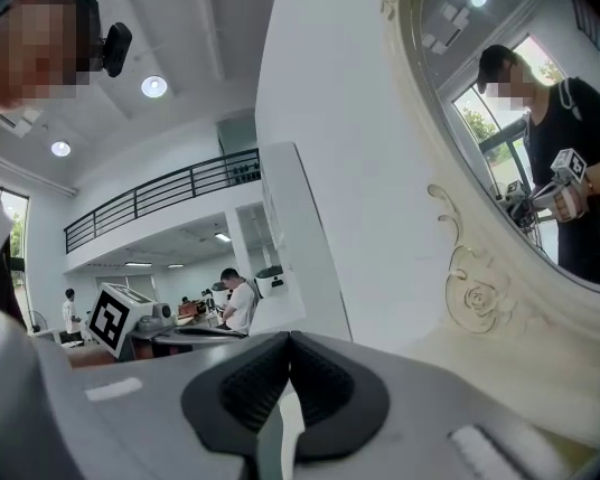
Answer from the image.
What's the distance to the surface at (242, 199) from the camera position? approx. 317.2 cm
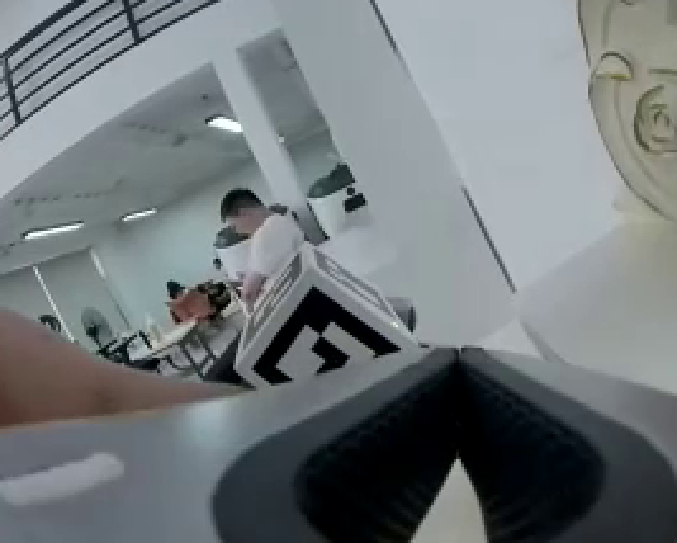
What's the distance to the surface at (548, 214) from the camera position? approx. 50.6 cm
